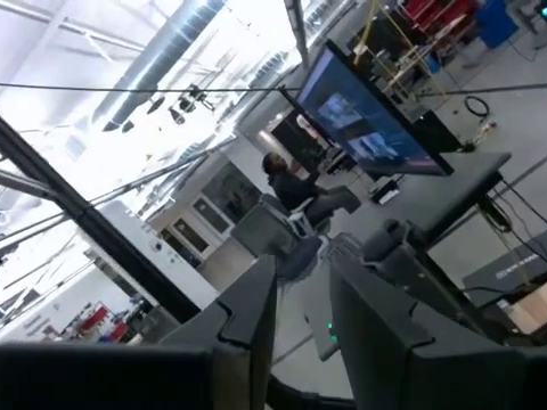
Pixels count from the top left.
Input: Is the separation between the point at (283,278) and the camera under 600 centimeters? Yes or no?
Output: Yes.
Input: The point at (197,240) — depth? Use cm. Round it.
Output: About 495 centimeters from the camera.
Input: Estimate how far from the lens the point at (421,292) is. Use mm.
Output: It's roughly 421 millimeters from the lens.
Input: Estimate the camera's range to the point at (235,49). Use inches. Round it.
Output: The depth is 190 inches.
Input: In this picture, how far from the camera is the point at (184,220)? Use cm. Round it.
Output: 495 centimeters or so.
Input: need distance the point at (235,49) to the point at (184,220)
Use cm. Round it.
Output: Around 235 centimeters.
